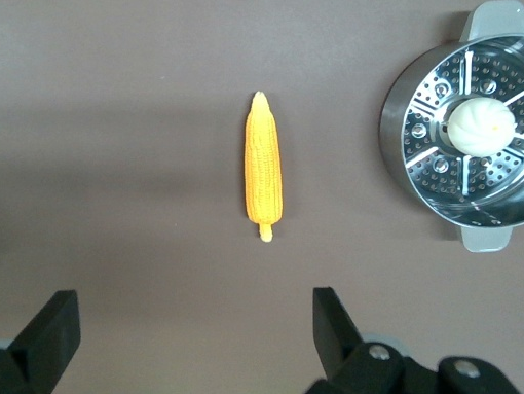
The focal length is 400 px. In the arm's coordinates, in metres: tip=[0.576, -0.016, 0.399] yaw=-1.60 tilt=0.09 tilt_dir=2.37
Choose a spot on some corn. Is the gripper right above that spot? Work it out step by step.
Corn: at (263, 176)
Spot straight below the gripper: (230, 139)
Offset right in the image: about 0.044 m
Offset up in the image: about -0.043 m
Image right, in the arm's axes = (cos(yaw), sin(yaw)) = (cos(-1.60), sin(-1.60)) = (-0.029, -1.000)
Image up, in the arm's axes = (-sin(yaw), cos(yaw)) = (1.000, -0.029)
Move = offset right * image right + offset up * image up = 0.044 * (-0.029, -1.000) + (-0.043) * (1.000, -0.029) = (-0.044, -0.043) m
Target = tip + move = (0.576, -0.016) + (-0.044, -0.043) = (0.532, -0.059) m
Length of the move = sqrt((-0.044)^2 + (-0.043)^2) = 0.062 m
Lined up (within 0.02 m)? 0.062 >= 0.02, so no
